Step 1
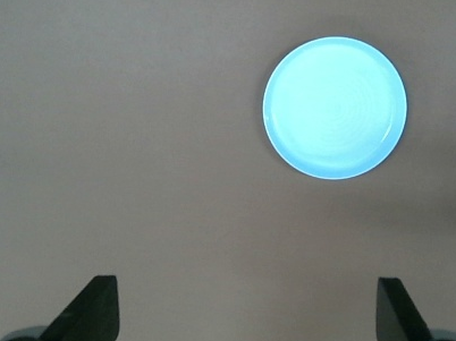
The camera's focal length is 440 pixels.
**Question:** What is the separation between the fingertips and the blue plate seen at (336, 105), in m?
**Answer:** 0.441 meters, roughly.

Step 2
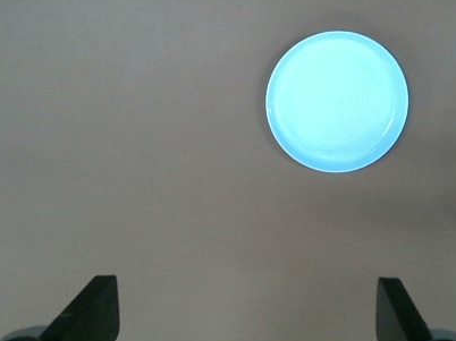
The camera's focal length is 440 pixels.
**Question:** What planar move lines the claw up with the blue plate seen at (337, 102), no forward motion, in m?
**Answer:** Just 0.093 meters to the right and 0.070 meters up.

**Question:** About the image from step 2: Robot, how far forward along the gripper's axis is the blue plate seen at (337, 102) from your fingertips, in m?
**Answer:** 0.432 meters.

